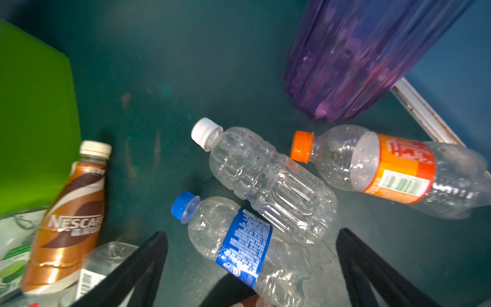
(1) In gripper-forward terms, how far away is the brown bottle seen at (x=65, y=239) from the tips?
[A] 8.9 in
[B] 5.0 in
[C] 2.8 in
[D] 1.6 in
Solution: C
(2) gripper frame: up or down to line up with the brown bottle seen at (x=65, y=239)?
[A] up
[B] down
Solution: B
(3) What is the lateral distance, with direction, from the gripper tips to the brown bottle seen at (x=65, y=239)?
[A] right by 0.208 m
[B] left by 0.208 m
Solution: B
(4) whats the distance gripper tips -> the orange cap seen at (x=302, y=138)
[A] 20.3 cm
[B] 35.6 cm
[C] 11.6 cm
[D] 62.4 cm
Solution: C
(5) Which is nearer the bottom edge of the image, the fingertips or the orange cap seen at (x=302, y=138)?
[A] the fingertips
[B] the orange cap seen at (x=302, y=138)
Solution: A
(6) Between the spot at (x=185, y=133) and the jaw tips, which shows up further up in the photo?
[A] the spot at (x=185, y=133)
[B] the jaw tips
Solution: A
